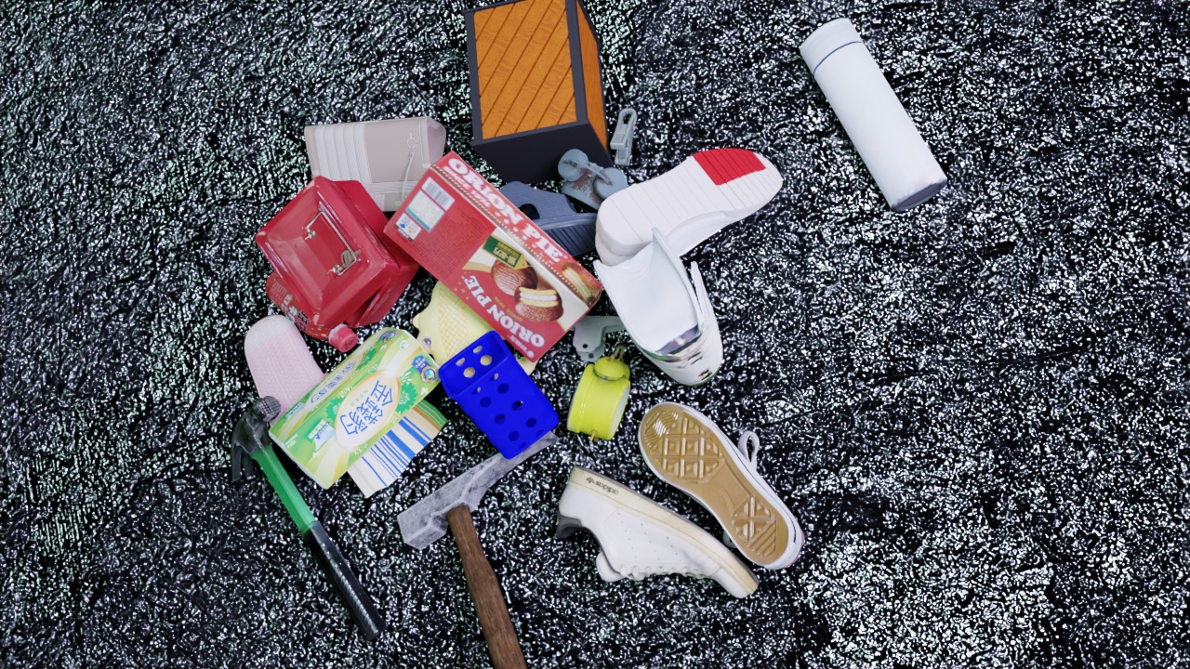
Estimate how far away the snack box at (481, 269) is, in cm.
98.1
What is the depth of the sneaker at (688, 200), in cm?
100.6
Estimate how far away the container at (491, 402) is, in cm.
99.1
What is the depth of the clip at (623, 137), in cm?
107.1
